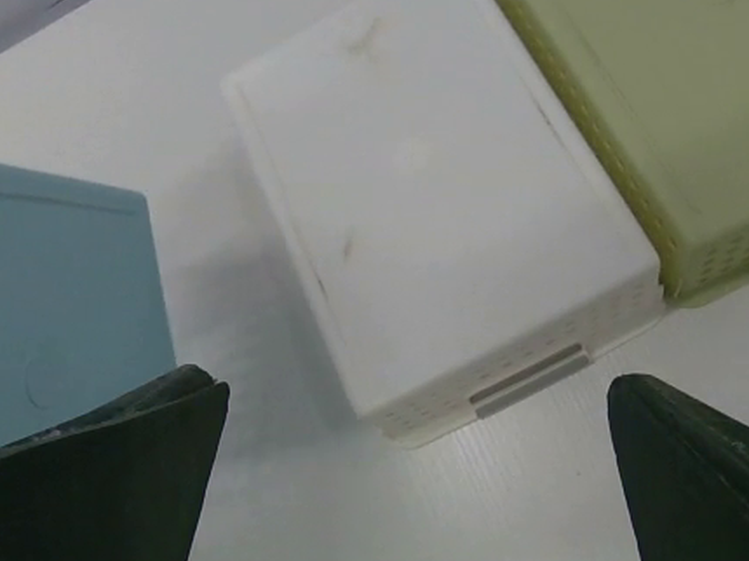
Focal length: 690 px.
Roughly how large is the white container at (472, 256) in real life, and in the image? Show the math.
True size ≈ 28.6 cm
Opposite edges: (323, 21), (537, 387)
Size in the image = √((537 - 323)² + (387 - 21)²) = 424 px
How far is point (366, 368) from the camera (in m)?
0.394
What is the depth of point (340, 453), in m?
0.471
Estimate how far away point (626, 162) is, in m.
0.401
